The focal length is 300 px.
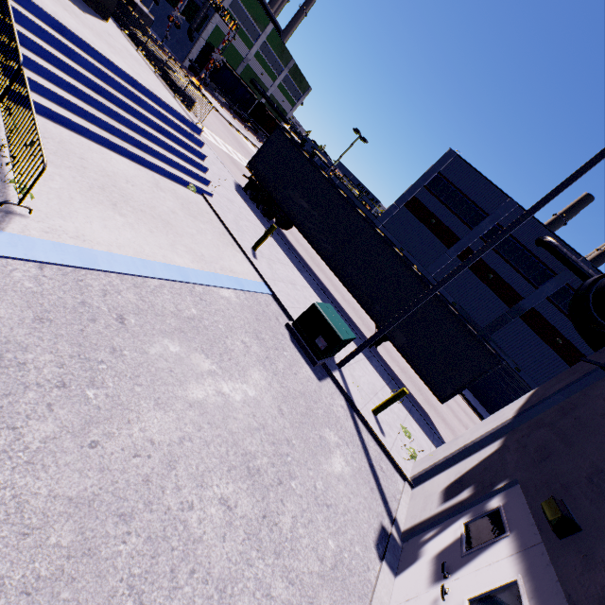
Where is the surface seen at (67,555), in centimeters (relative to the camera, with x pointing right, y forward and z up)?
(-198, 255, -214)

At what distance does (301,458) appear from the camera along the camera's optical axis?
18.1ft

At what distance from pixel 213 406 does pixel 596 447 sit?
5.84 m

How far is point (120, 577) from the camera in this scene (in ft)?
8.86

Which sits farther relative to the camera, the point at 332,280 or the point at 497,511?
the point at 332,280

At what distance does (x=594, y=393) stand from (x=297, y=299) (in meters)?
7.97

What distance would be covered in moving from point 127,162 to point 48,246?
525cm

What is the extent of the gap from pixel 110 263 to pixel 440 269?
3188 cm

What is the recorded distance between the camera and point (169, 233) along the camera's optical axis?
7.55m

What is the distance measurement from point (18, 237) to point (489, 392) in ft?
115

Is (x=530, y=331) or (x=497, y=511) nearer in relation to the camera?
(x=497, y=511)

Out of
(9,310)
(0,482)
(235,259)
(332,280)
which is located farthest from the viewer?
(332,280)

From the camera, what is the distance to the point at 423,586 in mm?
4469

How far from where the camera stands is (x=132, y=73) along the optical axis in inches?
388

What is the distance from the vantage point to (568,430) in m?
5.38

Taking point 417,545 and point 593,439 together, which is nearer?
point 593,439

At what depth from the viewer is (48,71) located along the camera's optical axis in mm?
7215

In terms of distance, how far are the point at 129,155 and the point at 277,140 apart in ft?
30.1

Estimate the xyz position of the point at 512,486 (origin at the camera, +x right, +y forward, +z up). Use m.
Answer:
(3.60, 5.17, -3.14)

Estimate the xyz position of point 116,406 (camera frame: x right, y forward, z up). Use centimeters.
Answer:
(-228, 372, -127)

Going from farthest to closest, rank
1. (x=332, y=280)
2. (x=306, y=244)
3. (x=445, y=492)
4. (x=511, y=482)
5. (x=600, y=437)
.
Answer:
(x=306, y=244) → (x=332, y=280) → (x=445, y=492) → (x=511, y=482) → (x=600, y=437)

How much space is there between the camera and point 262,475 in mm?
4613

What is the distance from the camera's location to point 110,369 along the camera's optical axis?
3.98 m
